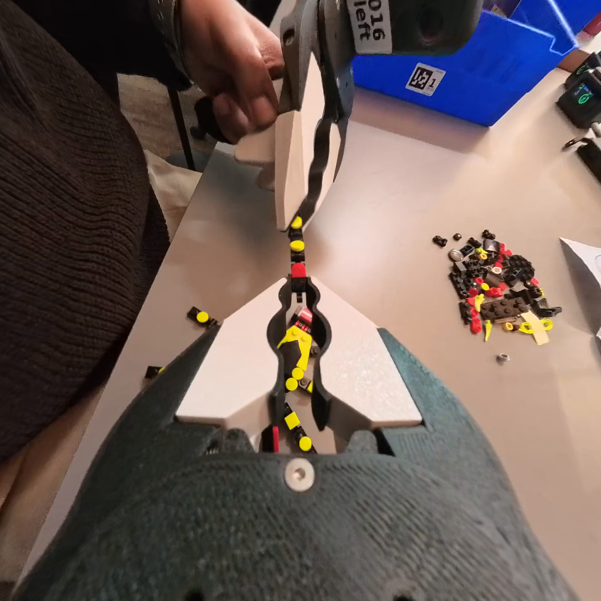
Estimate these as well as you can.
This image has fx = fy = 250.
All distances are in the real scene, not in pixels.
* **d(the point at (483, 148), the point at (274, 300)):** 43 cm.
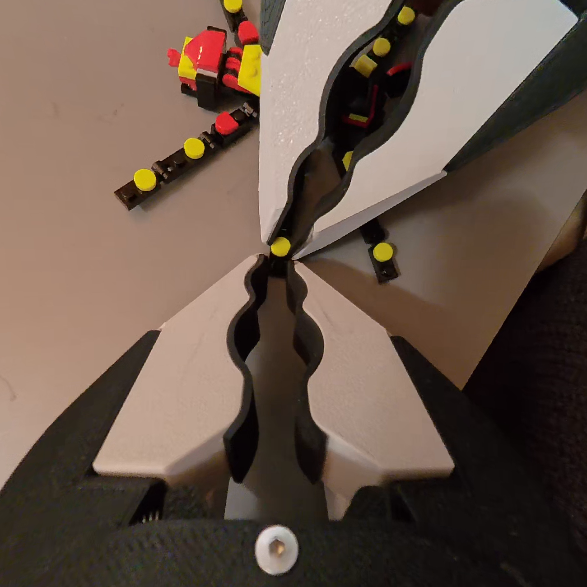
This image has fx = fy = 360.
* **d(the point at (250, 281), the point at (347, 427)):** 6 cm.
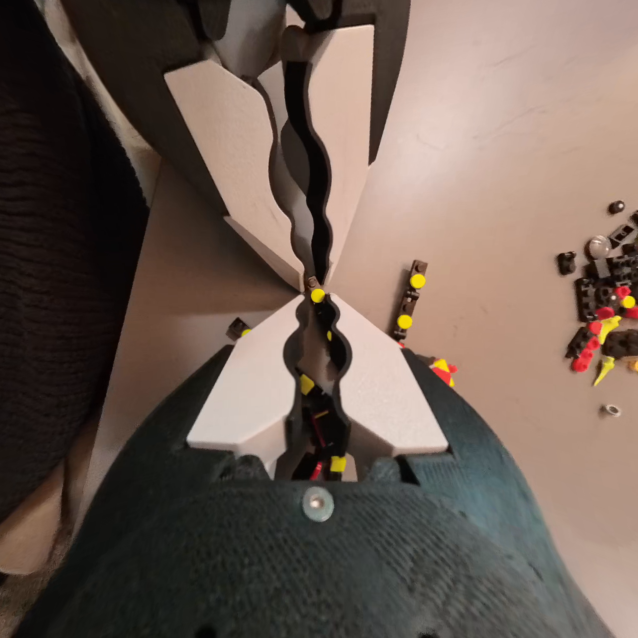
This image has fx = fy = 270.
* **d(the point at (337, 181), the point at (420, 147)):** 9 cm.
